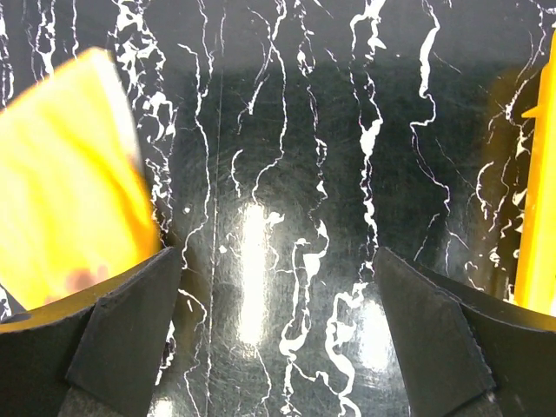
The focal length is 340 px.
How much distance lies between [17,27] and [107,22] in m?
0.11

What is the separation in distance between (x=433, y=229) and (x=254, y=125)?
0.534 feet

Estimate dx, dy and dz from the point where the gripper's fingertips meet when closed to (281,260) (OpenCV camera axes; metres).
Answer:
(0.001, 0.021, 0.138)

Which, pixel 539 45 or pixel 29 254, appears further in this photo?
pixel 29 254

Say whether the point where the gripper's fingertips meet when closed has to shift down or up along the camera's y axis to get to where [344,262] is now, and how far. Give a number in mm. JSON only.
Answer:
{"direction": "down", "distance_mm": 21}

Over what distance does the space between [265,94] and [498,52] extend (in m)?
0.17

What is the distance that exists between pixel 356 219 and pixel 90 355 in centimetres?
21.6

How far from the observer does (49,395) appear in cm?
6.7

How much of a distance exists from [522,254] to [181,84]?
29.1 centimetres

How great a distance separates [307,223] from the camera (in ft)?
0.91

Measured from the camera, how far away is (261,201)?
0.29 meters

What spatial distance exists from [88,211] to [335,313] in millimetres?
245

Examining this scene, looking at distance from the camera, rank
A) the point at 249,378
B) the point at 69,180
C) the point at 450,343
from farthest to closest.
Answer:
1. the point at 69,180
2. the point at 249,378
3. the point at 450,343

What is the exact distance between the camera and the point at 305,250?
0.28m

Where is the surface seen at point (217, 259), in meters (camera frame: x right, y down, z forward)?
(-0.057, 0.042, 0.304)

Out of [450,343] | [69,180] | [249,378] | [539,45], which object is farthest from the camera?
[69,180]

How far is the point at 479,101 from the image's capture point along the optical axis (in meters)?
0.24

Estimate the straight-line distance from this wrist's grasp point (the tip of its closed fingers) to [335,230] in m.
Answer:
0.13

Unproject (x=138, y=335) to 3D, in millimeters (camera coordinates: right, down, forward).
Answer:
(-45, 38, 105)

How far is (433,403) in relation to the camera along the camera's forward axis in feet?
0.31

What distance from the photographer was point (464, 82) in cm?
23.8

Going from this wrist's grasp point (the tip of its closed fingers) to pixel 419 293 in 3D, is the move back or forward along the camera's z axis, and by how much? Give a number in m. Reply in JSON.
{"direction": "back", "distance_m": 0.045}

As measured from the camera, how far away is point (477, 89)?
0.776 ft

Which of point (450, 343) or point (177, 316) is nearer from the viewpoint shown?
point (450, 343)

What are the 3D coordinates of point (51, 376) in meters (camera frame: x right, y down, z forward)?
(-0.045, 0.032, 0.066)

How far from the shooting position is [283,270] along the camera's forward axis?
0.943 feet

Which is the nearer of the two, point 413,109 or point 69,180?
point 413,109
